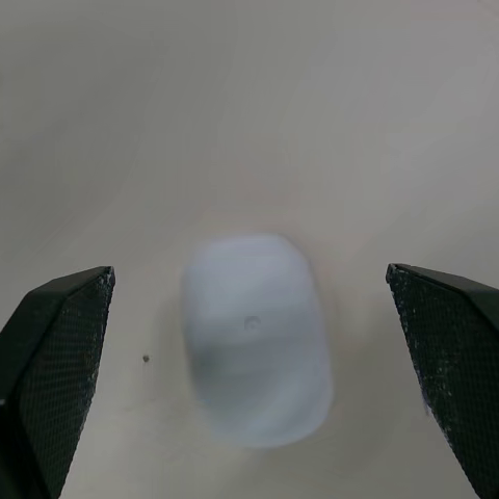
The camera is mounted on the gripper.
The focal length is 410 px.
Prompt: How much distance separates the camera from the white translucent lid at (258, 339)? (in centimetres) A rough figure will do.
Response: ~12 cm

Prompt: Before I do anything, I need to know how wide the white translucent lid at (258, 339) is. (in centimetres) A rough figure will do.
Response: ~4 cm

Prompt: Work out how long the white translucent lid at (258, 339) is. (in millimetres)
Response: ~62 mm

